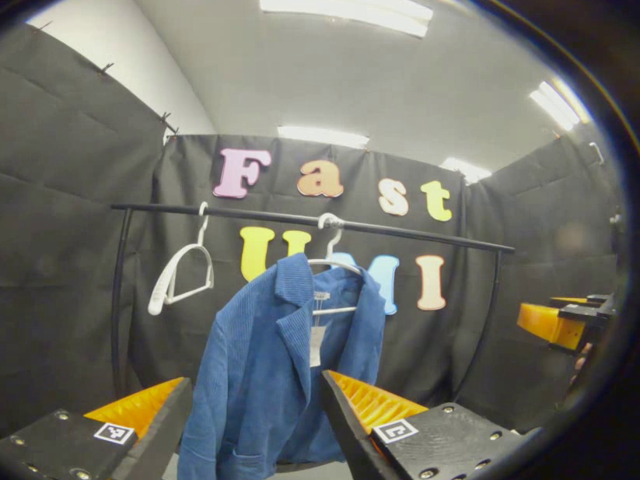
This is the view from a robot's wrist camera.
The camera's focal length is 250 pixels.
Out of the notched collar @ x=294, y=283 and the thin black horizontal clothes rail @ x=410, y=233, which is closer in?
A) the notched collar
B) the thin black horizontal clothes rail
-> A)
